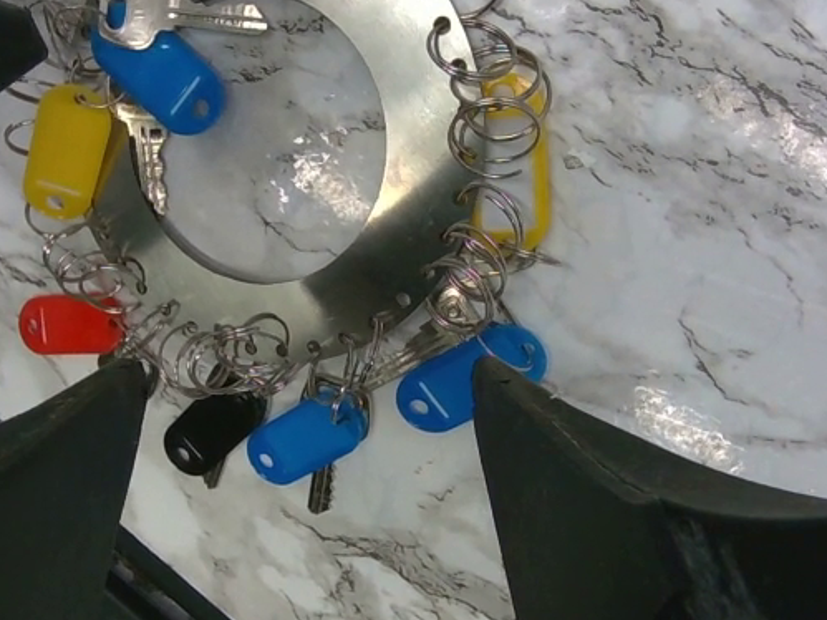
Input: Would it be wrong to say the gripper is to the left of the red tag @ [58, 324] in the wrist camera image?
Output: Yes.
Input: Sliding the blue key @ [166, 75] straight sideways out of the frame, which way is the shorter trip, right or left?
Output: Left.
